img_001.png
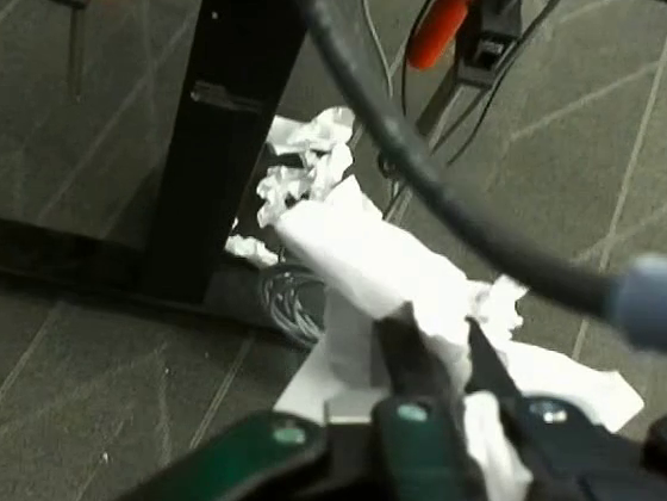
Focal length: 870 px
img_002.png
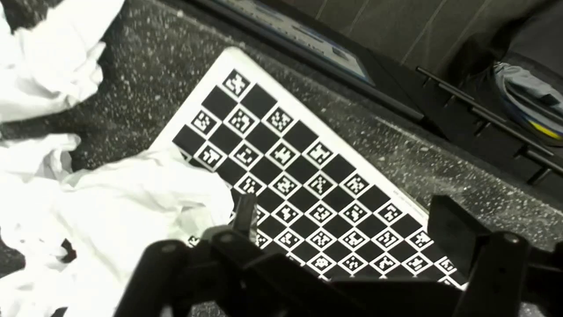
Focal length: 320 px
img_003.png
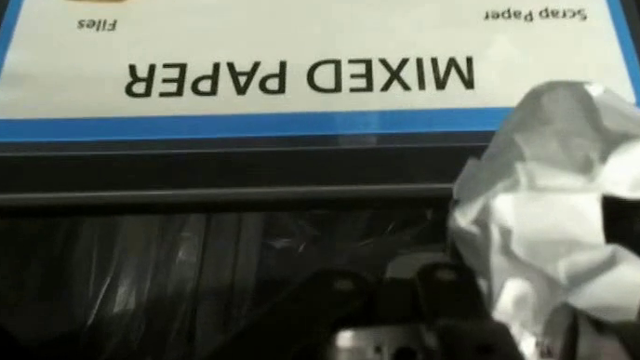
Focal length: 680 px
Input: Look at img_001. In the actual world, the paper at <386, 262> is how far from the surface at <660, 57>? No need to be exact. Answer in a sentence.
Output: It comes to 1662 millimeters.
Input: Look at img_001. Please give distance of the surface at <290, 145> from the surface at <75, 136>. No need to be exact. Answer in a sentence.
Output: My estimate is 305 millimeters.
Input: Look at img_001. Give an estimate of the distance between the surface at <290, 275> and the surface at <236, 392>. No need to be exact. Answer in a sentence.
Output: My estimate is 273 millimeters.
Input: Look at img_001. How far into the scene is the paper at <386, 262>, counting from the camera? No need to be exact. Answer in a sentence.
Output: It's about 165 millimeters away.
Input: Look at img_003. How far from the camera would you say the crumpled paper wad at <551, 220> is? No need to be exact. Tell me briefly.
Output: 135 millimeters from the camera.
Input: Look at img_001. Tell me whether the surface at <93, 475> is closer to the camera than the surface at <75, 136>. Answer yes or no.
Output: yes
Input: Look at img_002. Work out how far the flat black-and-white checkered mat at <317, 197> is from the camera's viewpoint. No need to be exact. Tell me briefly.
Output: Looks like 263 millimeters.
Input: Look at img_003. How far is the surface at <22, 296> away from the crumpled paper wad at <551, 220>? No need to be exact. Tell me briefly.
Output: Best guess: 397 millimeters.
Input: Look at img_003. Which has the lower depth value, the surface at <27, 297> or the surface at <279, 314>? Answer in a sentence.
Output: The surface at <279, 314> is nearer.
